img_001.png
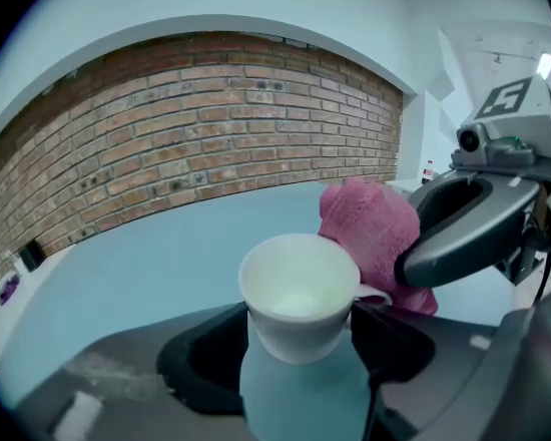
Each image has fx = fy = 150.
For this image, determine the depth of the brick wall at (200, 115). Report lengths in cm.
46.6 cm
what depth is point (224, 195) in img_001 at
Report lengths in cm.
61.3 cm
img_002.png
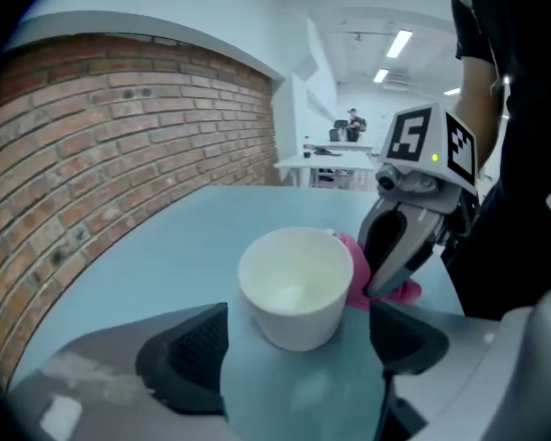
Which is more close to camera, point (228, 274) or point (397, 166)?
point (397, 166)
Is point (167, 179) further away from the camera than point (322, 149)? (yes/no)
no
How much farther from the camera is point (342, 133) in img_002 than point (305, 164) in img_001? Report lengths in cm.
180.7 cm
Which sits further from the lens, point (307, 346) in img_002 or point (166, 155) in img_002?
point (166, 155) in img_002
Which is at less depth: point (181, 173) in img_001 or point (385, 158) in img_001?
point (181, 173) in img_001
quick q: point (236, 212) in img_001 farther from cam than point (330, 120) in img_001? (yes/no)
no
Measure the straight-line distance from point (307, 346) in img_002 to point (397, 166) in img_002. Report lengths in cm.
19.6 cm
